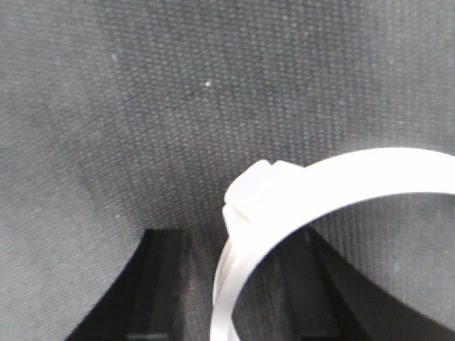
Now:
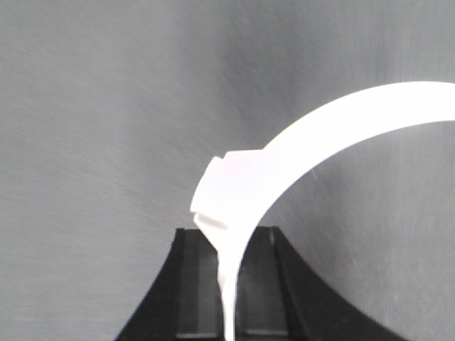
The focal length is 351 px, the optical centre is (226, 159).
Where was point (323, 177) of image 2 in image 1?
[207, 89]
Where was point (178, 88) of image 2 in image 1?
out of view
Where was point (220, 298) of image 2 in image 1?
moved
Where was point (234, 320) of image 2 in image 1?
moved
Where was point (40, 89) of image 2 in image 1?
out of view
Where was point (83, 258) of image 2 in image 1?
out of view
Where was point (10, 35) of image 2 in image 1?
out of view
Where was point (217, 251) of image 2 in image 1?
moved
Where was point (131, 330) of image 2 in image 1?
on the gripper
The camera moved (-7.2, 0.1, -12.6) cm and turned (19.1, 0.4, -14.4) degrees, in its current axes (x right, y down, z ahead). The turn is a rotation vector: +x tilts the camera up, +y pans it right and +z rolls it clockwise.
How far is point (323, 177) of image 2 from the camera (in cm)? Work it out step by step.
In image 1: (207, 89)
Lens distortion: small
With the camera's turn undone = (207, 89) rotated by (-19.1, -0.4, 14.4) degrees = (208, 203)
Shift in x = 208 − 323 = -115 px
Pixels from centre = 208 − 226 = -18 px
Depth = (focal length × move right − pixels from centre × move ahead) / shift = (351 × (-7.2) − (-18) × (-12.6)) / (-115) = (-2527.2 − 226.8) / (-115) = -2754 / (-115) = 23.9 cm
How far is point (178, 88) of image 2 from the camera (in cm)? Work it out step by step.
In image 1: out of view, so can't triangulate
Depth by eye ≈ 24.8 cm
